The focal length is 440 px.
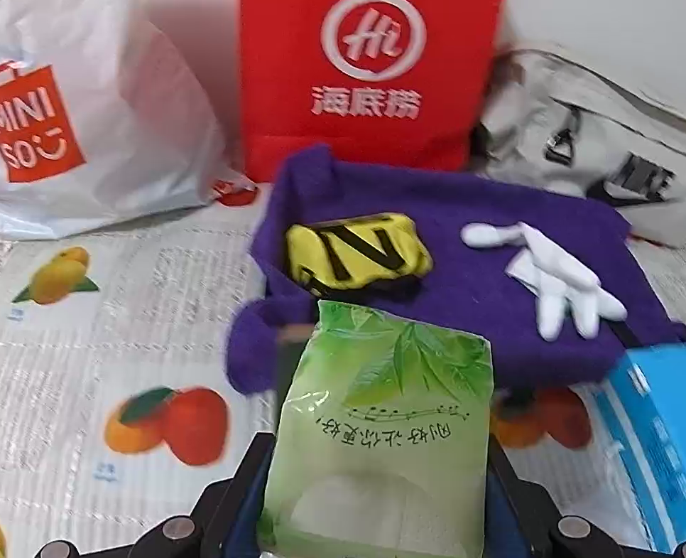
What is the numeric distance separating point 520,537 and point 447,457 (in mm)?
29

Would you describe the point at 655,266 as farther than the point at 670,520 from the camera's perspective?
Yes

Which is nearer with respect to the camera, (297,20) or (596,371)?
(596,371)

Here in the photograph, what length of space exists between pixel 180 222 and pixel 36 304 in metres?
0.148

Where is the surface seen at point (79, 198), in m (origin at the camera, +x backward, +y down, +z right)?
(-0.310, -0.072, -0.217)

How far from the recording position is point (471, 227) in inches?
14.37

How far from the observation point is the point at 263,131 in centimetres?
39.3

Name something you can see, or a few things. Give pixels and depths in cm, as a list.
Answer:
- purple knitted cloth (454, 280): 34.5 cm
- red paper bag (368, 45): 33.8 cm
- grey Nike bag (603, 145): 38.0 cm
- green tissue pack (383, 451): 9.3 cm
- white MINISO bag (63, 74): 22.9 cm
- white glove (553, 273): 31.6 cm

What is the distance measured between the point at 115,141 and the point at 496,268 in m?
0.325

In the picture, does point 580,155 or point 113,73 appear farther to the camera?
point 580,155

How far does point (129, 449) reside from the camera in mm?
226

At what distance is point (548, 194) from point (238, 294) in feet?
1.037

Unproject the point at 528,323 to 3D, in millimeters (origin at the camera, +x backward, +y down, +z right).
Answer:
(-317, 32, 144)

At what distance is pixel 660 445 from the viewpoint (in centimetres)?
20.3

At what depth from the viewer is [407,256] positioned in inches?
12.88

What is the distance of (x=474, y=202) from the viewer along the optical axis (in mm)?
409

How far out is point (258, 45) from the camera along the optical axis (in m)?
0.330

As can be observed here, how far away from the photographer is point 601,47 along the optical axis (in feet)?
1.482
